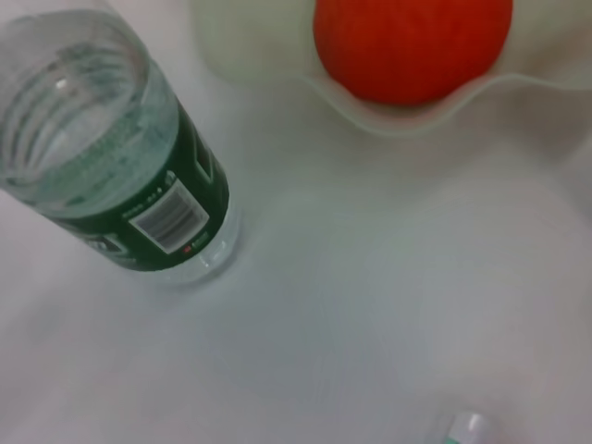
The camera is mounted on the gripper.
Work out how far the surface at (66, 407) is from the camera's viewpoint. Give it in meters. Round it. 0.23 meters.
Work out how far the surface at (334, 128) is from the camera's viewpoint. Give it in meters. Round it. 0.27 meters.
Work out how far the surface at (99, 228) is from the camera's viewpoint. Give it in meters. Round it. 0.18 meters.
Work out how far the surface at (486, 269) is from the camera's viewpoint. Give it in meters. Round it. 0.23 meters.
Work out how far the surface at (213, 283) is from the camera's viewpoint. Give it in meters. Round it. 0.24 meters.
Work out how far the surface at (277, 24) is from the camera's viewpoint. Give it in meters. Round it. 0.28 meters.
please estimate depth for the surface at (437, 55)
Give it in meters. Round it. 0.22 meters.
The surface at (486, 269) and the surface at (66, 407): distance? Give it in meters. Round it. 0.18 meters.
